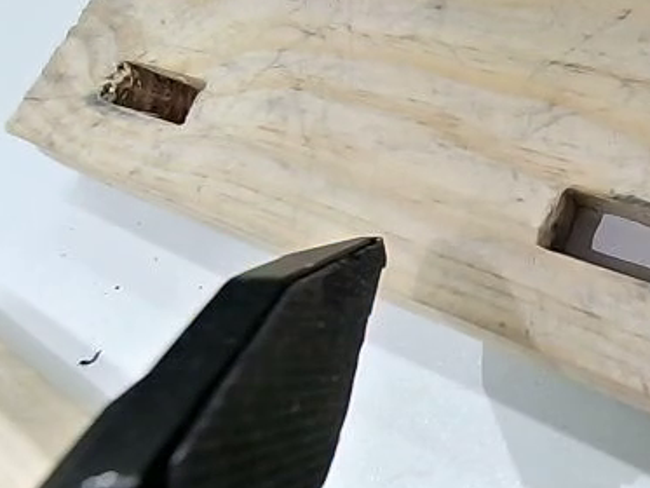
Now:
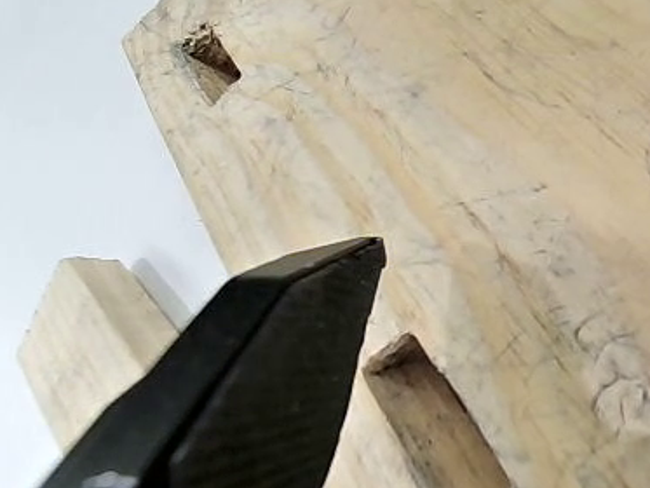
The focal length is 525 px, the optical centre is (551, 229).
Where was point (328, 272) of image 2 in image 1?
on the gripper
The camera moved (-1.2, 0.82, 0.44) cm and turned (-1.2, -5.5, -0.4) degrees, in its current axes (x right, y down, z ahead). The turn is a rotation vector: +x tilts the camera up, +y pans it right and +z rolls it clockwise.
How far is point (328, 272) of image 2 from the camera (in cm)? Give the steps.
Match in image 1: it moves with the camera, so can't triangulate
Estimated depth: about 7.9 cm
